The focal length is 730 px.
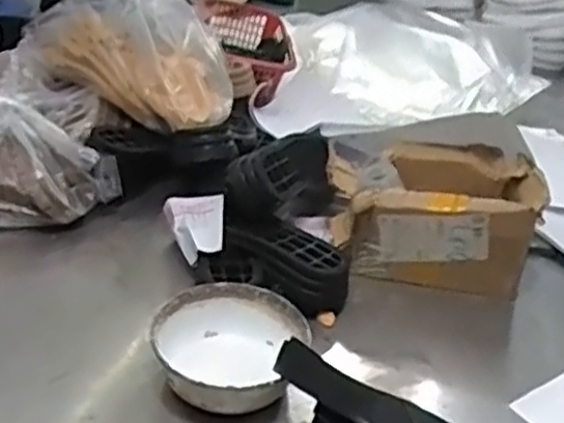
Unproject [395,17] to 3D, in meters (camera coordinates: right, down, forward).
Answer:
(0.263, -0.451, 1.702)

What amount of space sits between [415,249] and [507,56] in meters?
0.856

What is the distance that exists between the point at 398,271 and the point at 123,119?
1.761 feet

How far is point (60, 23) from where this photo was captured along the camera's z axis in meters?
1.319

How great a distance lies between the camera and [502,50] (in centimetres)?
158.9

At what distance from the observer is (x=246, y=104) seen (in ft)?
4.256

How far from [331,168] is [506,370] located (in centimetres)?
31.9

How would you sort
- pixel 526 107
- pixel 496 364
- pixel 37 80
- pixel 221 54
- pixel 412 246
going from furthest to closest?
1. pixel 526 107
2. pixel 221 54
3. pixel 37 80
4. pixel 412 246
5. pixel 496 364

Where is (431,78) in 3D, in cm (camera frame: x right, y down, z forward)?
(30.7, -27.3, 150.3)

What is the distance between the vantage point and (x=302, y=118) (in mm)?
1378

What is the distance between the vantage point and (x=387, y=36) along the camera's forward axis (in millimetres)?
1634

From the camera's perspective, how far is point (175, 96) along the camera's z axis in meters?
1.084

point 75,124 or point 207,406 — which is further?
point 75,124

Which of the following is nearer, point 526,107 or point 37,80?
point 37,80

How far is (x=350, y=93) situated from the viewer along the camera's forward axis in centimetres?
139.3

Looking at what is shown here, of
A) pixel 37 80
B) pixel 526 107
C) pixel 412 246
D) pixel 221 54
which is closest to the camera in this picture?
pixel 412 246

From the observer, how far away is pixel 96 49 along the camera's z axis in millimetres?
1246

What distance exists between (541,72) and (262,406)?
115.3 centimetres

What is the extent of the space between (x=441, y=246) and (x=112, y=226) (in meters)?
0.436

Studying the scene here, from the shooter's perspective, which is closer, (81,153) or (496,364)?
(496,364)

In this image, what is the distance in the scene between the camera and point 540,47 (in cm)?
153.4

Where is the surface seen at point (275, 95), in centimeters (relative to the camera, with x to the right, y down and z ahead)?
(-1.3, -22.0, 138.6)

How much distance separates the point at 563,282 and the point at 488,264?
0.454ft
